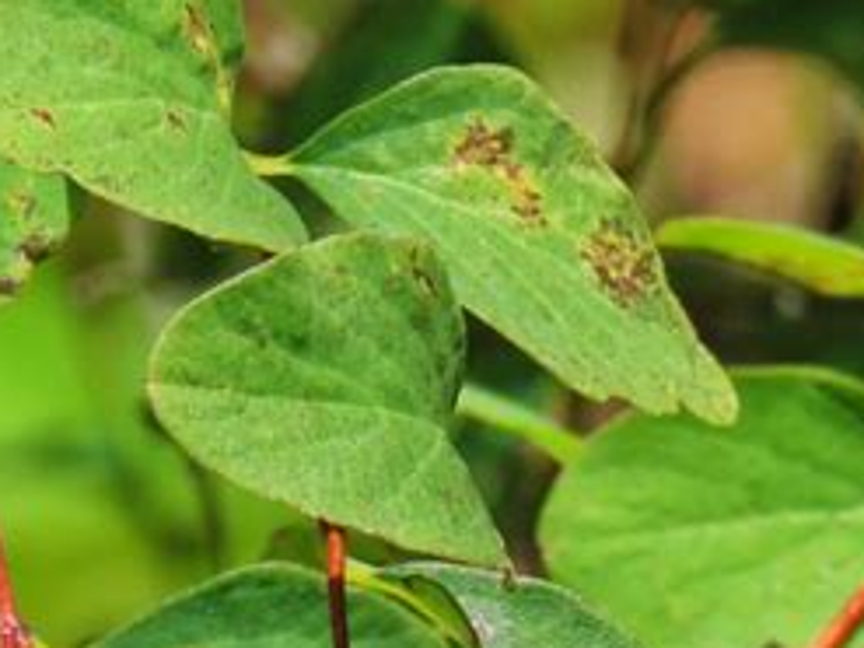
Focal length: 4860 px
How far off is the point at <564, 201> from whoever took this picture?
About 12.1 inches.

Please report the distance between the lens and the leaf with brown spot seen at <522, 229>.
About 12.1 inches.

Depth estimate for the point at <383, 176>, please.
About 12.3 inches.

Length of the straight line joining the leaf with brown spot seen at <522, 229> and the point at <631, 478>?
About 2.3 inches.

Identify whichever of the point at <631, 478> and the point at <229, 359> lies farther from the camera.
The point at <631, 478>.

